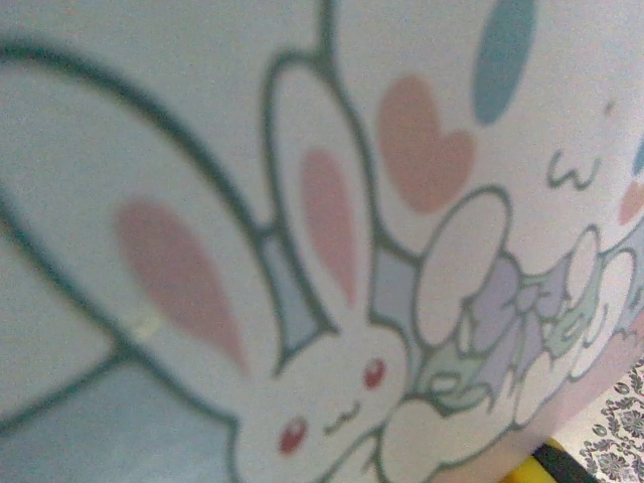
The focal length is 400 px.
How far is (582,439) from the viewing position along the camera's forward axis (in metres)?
0.500

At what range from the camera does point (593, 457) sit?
489mm
